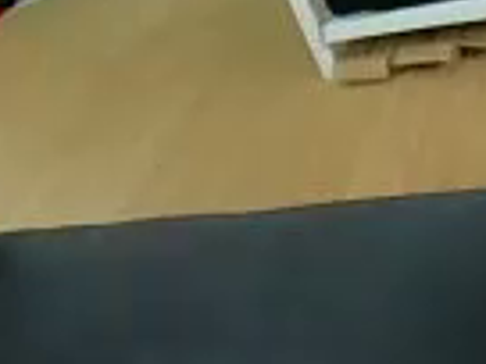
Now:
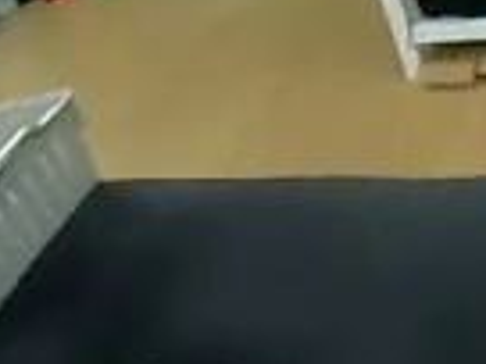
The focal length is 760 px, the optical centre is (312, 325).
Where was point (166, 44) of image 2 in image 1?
[89, 64]
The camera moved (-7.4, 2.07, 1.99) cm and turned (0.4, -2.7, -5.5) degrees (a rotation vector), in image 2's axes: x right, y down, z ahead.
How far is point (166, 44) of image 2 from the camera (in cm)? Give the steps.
Match in image 1: (89, 64)
Lens distortion: too large to triangulate
Depth by eye ≈ 300.6 cm
